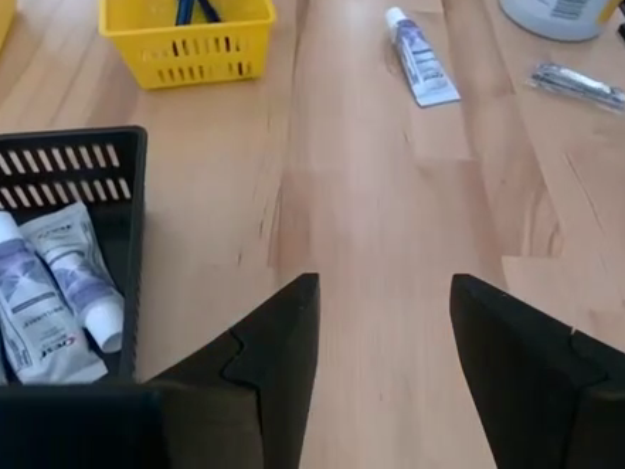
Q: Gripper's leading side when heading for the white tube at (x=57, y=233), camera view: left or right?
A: left
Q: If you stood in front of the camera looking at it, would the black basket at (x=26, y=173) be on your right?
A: yes
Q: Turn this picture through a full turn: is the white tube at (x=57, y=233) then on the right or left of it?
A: left
